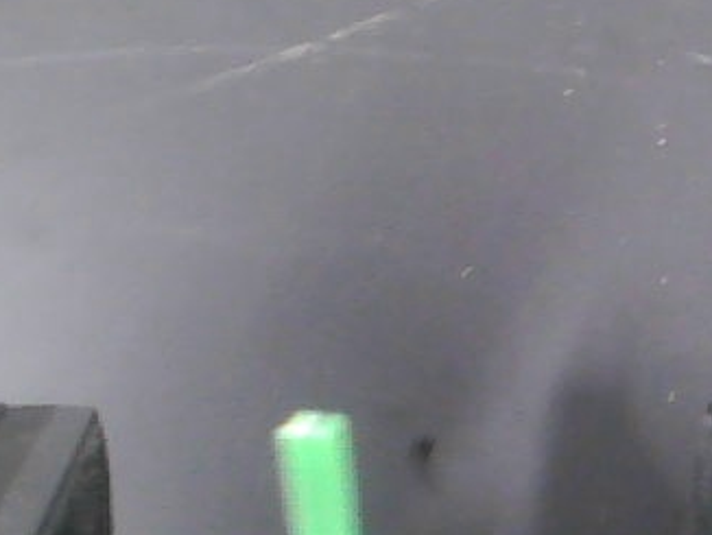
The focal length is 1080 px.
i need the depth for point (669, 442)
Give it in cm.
18.0 centimeters from the camera.
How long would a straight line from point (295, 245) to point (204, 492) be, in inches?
Roughly 1.9 inches.
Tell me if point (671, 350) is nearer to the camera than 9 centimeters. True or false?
false
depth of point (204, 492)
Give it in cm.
That's 19.2 centimeters.
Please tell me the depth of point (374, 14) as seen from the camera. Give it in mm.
Approximately 219 millimeters.
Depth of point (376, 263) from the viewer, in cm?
The depth is 20.1 centimeters.
